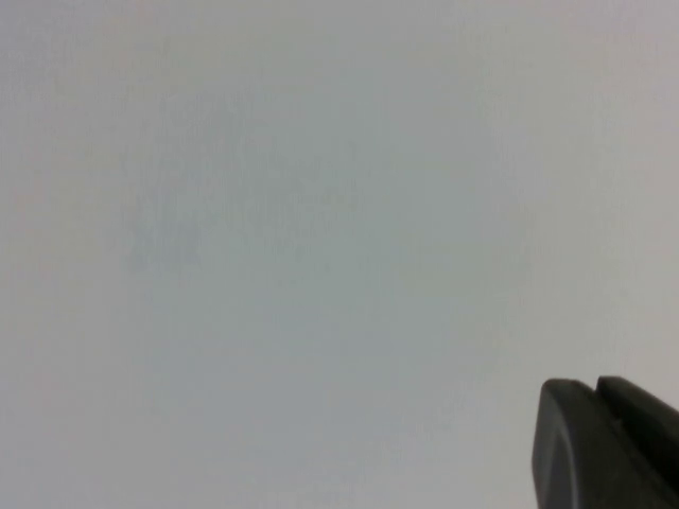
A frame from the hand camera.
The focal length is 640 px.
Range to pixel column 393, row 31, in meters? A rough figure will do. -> Around 0.46m.
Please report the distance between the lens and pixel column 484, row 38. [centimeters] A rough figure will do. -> Around 46cm.
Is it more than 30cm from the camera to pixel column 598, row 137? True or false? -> True.
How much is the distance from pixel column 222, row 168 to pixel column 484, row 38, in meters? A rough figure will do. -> Around 0.21m.
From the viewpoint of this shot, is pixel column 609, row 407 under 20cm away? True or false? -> True.
